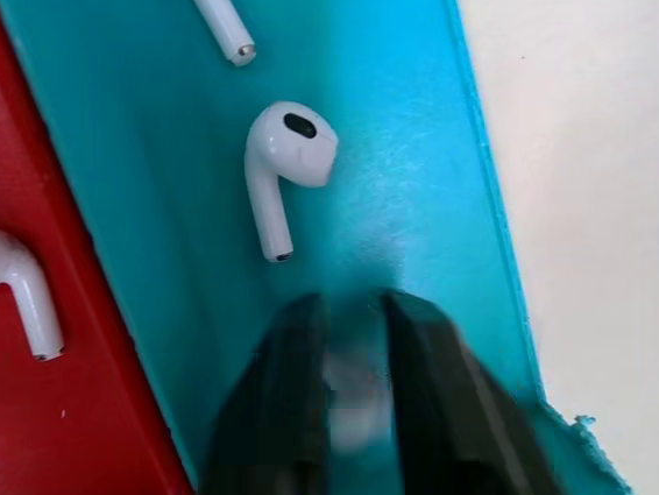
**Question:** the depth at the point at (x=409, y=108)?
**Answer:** Approximately 10 centimeters.

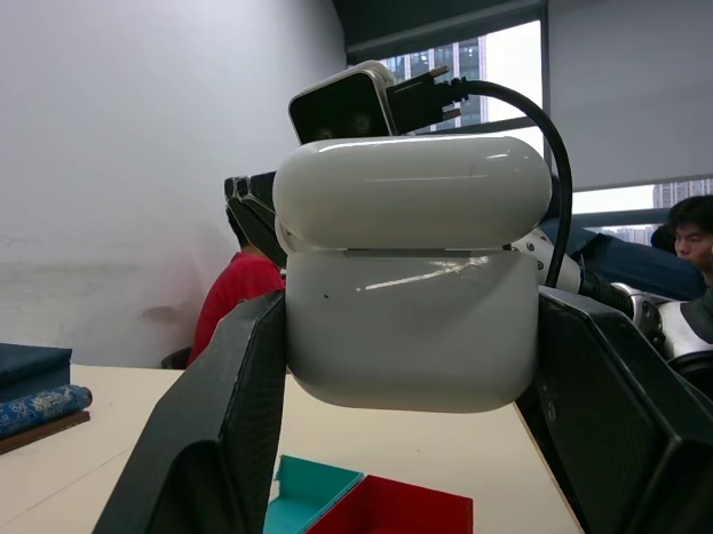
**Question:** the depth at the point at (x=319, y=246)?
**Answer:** Approximately 9 centimeters.

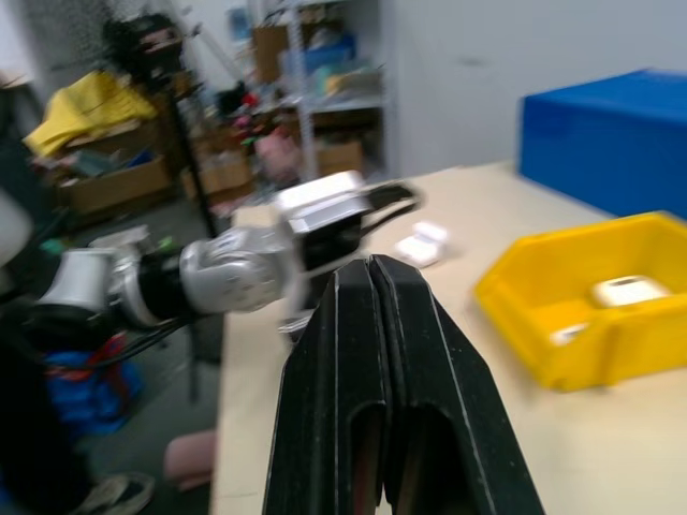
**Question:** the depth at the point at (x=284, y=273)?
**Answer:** Approximately 29 centimeters.

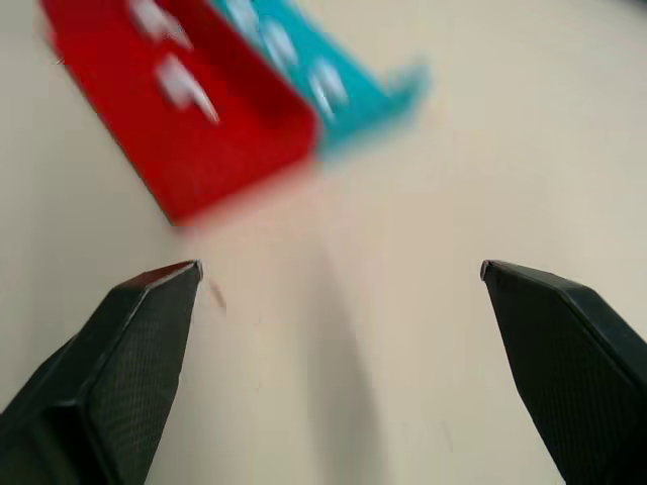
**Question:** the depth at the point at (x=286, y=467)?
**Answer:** Approximately 14 centimeters.

